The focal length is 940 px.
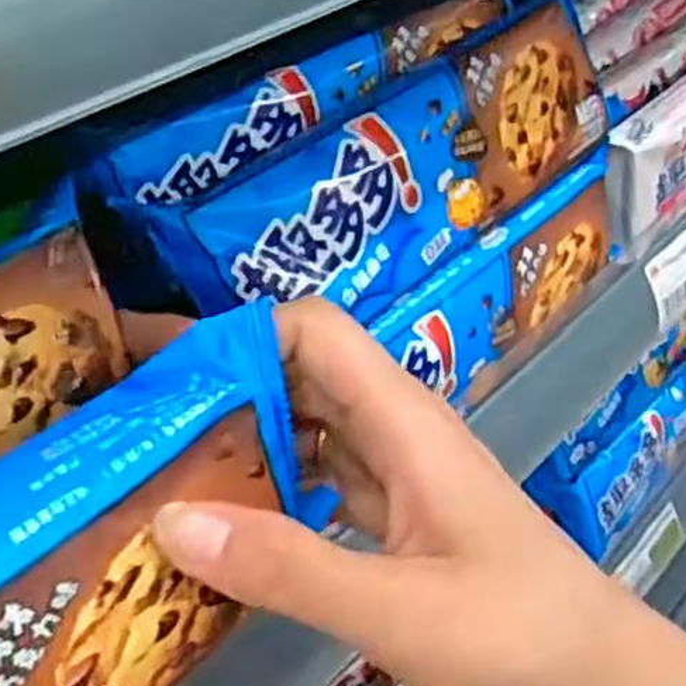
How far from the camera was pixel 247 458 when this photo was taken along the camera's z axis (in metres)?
0.239

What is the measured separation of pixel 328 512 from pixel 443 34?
221 mm

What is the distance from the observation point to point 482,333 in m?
0.378

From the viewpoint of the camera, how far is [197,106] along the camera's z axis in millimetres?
344

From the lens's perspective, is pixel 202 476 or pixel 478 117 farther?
pixel 478 117

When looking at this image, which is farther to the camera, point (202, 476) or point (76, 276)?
point (76, 276)

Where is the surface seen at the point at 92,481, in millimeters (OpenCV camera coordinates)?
(-51, 28, 216)

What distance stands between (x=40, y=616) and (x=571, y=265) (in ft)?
0.886

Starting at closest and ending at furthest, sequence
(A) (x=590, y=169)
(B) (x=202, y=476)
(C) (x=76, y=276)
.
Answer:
(B) (x=202, y=476) → (C) (x=76, y=276) → (A) (x=590, y=169)

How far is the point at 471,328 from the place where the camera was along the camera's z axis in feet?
1.220

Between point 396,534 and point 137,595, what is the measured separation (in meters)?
0.059

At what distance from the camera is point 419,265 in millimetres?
350

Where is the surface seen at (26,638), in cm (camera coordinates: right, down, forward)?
(-6.1, 5.7, 20.9)

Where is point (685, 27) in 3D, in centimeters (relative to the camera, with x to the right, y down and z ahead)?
(20.6, -19.0, 52.5)

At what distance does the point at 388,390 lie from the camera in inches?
9.18

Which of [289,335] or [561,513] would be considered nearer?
[289,335]

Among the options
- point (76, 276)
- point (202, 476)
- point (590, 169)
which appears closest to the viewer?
point (202, 476)

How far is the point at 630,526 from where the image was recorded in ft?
2.029

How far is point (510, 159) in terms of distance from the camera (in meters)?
0.372

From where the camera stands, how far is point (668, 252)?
1.548 feet

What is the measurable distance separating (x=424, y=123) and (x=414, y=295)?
65 mm

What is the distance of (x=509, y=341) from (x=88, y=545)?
0.217 metres

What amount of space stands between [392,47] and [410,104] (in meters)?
0.051
